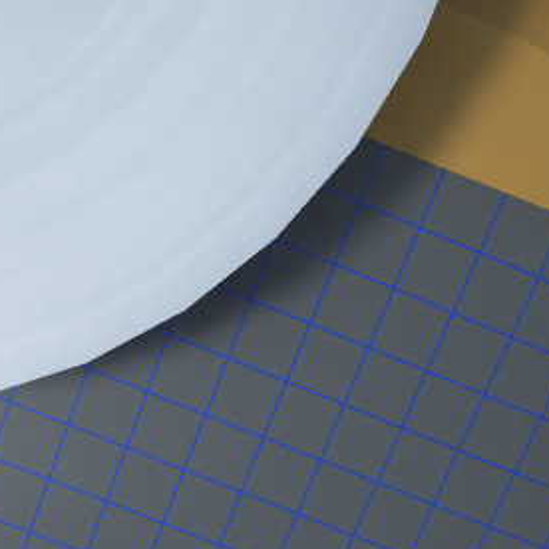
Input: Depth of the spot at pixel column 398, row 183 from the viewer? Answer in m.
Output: 0.168 metres
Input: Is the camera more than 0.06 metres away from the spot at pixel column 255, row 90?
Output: yep
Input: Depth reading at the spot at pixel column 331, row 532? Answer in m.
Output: 0.174 metres
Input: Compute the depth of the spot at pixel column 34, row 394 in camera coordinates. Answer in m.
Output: 0.176 metres
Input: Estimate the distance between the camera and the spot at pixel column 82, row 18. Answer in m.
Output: 0.165 metres
